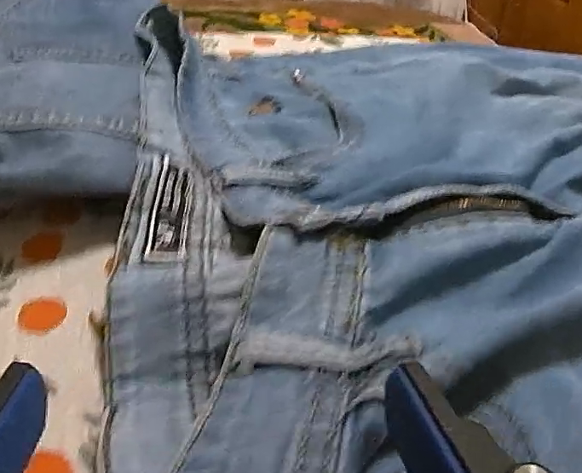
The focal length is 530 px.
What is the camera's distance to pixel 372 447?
12.7 centimetres

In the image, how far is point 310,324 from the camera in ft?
0.50

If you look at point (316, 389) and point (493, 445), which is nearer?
point (493, 445)

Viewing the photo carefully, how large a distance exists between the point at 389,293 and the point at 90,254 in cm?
13.1

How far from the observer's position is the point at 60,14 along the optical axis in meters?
0.31

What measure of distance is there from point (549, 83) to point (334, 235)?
29.0cm

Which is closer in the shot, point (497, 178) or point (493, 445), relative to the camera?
point (493, 445)

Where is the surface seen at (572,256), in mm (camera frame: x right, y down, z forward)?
(121, 9, 203)

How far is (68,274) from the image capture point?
8.25 inches

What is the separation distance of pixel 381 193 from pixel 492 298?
76 millimetres

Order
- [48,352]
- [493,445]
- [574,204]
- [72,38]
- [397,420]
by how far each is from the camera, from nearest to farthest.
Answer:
[493,445], [397,420], [48,352], [574,204], [72,38]

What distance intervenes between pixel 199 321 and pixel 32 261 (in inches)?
3.92

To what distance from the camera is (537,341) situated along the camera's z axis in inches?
6.69

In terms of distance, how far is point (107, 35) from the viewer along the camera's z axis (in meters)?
0.30

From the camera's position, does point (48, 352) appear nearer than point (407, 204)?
Yes

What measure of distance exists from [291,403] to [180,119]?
0.17 meters

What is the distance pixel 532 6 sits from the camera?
1.72 meters

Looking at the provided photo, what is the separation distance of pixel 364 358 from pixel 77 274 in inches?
5.10

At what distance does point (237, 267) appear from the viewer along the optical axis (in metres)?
0.18

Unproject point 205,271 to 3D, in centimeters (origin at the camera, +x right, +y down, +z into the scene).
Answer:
(-3.0, 1.2, 18.2)

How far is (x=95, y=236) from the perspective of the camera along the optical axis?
0.748 ft

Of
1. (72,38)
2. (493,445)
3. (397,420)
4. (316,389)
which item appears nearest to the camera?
(493,445)

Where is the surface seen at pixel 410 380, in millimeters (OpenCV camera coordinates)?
(25, 29, 105)
